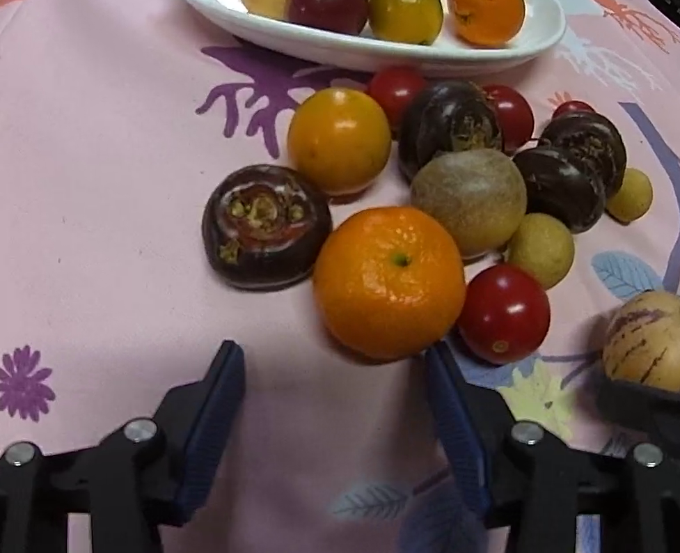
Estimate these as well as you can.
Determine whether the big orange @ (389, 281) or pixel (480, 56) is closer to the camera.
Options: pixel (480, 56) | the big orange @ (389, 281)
the big orange @ (389, 281)
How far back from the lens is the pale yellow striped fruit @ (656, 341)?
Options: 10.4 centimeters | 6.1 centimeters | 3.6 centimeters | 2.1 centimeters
10.4 centimeters
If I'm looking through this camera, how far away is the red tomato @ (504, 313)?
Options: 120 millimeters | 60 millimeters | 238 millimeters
120 millimeters
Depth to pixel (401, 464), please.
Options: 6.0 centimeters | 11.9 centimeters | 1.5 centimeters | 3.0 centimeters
11.9 centimeters
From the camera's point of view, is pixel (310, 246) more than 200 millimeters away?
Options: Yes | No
No
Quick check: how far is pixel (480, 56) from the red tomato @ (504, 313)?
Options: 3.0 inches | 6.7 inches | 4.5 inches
4.5 inches
